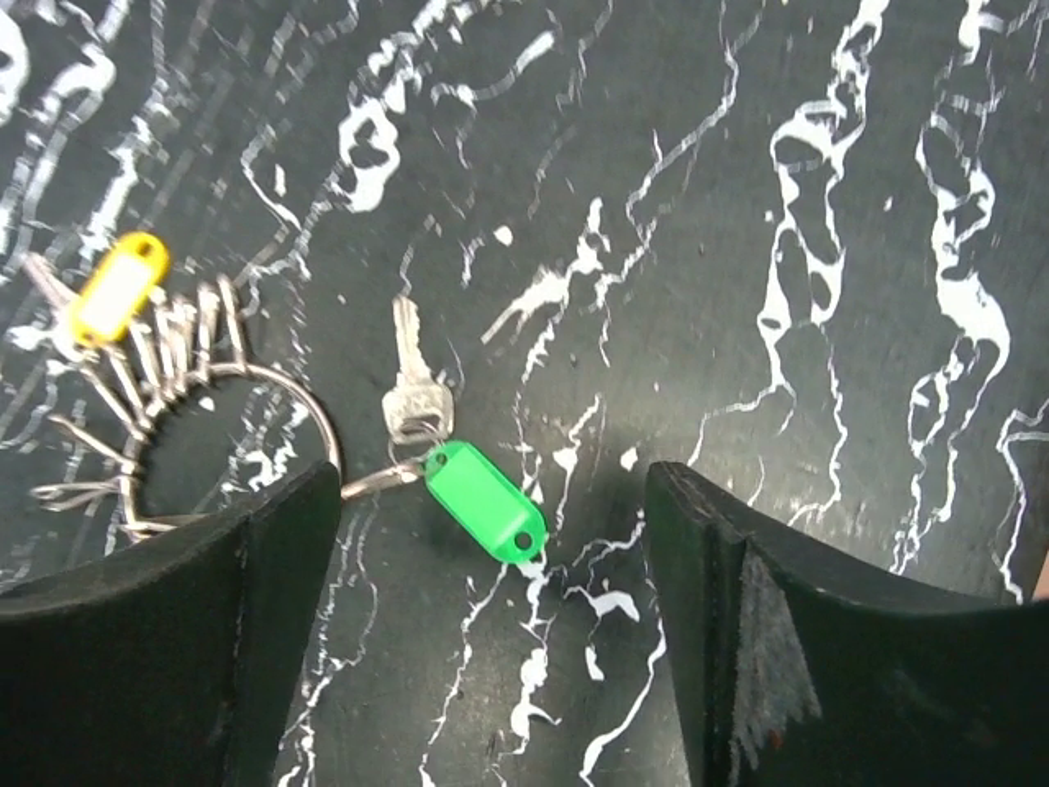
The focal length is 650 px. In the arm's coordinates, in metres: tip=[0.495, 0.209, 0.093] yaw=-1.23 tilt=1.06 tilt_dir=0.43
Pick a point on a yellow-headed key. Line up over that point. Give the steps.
Yellow-headed key: at (133, 269)
Going straight down, the gripper lands at: (530, 483)
Gap right in the picture ≈ -0.152 m
Gap up in the picture ≈ 0.081 m
Picture right, in the arm's axes = (cos(yaw), sin(yaw)) = (cos(-1.23), sin(-1.23)) = (0.334, -0.942)
Picture up, in the arm's axes = (-sin(yaw), cos(yaw)) = (0.942, 0.334)
Move = gap right × picture right + gap up × picture up = -0.152 × (0.334, -0.942) + 0.081 × (0.942, 0.334) = (0.026, 0.170) m
New position = tip + move = (0.495, 0.209) + (0.026, 0.170) = (0.521, 0.379) m
Distance to move = √(0.026² + 0.170²) = 0.172 m
Already lined up (within 0.02 m)? 0.172 ≥ 0.02, so no
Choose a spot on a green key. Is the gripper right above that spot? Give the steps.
Green key: at (467, 484)
Going straight down, the gripper lands at: (530, 483)
Gap right in the picture ≈ -0.021 m
Gap up in the picture ≈ 0.000 m
Picture right, in the arm's axes = (cos(yaw), sin(yaw)) = (cos(-1.23), sin(-1.23)) = (0.334, -0.942)
Picture up, in the arm's axes = (-sin(yaw), cos(yaw)) = (0.942, 0.334)
Move = gap right × picture right + gap up × picture up = -0.021 × (0.334, -0.942) + 0.000 × (0.942, 0.334) = (-0.007, 0.020) m
New position = tip + move = (0.495, 0.209) + (-0.007, 0.020) = (0.488, 0.229) m
Distance to move = √((-0.007)² + 0.020²) = 0.021 m
Lined up (within 0.02 m)? 0.021 ≥ 0.02, so no
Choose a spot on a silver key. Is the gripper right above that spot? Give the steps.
Silver key: at (417, 409)
Going straight down, the gripper lands at: (530, 483)
Gap right in the picture ≈ -0.040 m
Gap up in the picture ≈ 0.026 m
Picture right, in the arm's axes = (cos(yaw), sin(yaw)) = (cos(-1.23), sin(-1.23)) = (0.334, -0.942)
Picture up, in the arm's axes = (-sin(yaw), cos(yaw)) = (0.942, 0.334)
Move = gap right × picture right + gap up × picture up = -0.040 × (0.334, -0.942) + 0.026 × (0.942, 0.334) = (0.011, 0.046) m
New position = tip + move = (0.495, 0.209) + (0.011, 0.046) = (0.506, 0.255) m
Distance to move = √(0.011² + 0.046²) = 0.047 m
Lined up (within 0.02 m)? 0.047 ≥ 0.02, so no
